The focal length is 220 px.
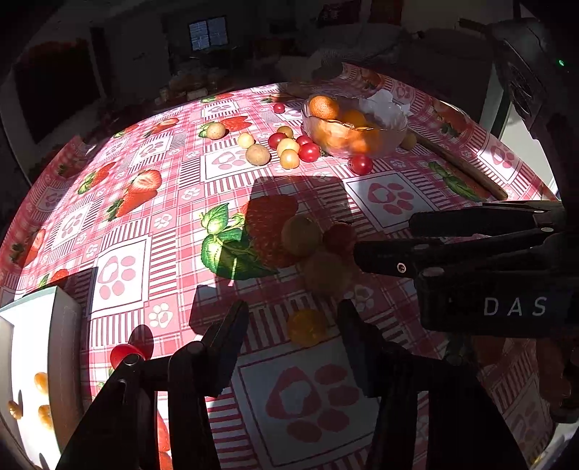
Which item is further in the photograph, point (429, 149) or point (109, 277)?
point (429, 149)

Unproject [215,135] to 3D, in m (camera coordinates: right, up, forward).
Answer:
(-0.102, 0.150, 0.261)

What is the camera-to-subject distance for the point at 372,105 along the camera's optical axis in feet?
0.786

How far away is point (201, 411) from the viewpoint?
0.048 meters

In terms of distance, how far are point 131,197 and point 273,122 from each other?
22.3 centimetres

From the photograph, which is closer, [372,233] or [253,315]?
[253,315]

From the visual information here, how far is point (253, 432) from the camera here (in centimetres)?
8.4

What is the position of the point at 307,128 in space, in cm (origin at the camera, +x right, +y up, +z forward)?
(1.7, 12.5, 21.3)

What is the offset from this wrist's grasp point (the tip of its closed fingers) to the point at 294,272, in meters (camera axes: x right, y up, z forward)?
(0.002, 0.019, 0.012)

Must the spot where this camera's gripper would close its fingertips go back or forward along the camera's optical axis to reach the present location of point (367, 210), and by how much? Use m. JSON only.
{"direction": "forward", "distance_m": 0.044}

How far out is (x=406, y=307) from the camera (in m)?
0.123

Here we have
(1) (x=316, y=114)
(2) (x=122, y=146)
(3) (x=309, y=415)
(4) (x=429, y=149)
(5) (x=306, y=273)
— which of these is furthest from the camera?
(2) (x=122, y=146)

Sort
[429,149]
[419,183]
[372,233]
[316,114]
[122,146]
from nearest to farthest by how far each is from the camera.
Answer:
[372,233], [419,183], [316,114], [429,149], [122,146]

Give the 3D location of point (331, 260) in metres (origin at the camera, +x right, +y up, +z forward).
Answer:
(0.022, -0.008, 0.122)

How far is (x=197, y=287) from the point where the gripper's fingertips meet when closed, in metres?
0.063

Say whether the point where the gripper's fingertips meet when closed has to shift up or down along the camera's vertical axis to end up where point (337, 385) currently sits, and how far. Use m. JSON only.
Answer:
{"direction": "down", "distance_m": 0.037}

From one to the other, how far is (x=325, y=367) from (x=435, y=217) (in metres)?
0.126

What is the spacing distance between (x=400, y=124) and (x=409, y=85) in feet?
0.704

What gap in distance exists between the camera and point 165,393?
94 mm

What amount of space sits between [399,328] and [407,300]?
0.065ft

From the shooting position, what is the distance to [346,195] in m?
0.186

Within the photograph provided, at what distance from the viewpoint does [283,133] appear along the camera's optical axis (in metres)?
0.228

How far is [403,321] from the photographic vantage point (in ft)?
0.385

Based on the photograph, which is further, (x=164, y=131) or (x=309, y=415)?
(x=164, y=131)

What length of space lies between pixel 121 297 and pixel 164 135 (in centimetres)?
31.3

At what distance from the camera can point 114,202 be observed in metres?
0.208

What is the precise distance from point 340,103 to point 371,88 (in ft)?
0.860
